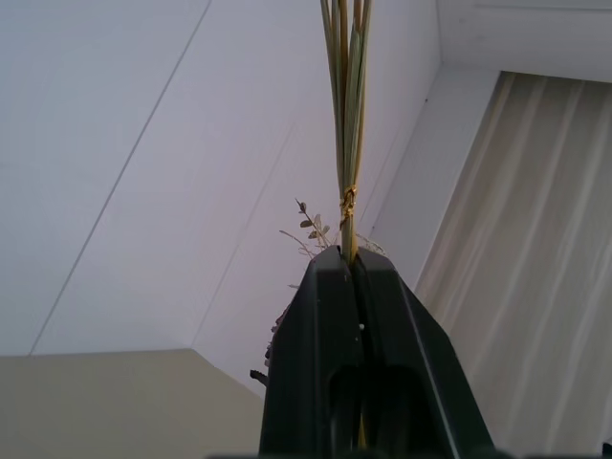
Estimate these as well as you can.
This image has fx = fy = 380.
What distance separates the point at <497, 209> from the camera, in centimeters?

~140.2 centimeters

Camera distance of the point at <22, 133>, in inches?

~19.5 inches

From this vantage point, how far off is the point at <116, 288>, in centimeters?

~70.5 centimeters

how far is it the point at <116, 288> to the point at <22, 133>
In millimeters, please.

~319 millimeters

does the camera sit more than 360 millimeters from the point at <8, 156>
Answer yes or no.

yes

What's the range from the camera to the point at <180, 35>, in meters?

~0.644 meters

